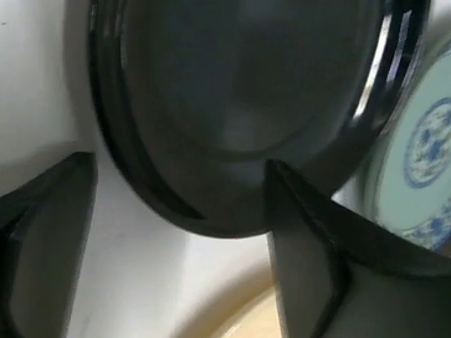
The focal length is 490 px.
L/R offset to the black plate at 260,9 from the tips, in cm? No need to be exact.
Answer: right 3cm
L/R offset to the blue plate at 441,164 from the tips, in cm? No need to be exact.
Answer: right 15cm
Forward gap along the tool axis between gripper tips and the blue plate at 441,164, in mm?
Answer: around 75mm
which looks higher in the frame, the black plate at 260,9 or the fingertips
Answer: the black plate at 260,9
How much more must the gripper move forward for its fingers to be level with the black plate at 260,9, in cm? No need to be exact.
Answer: around 5cm
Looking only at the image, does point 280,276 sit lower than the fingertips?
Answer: yes
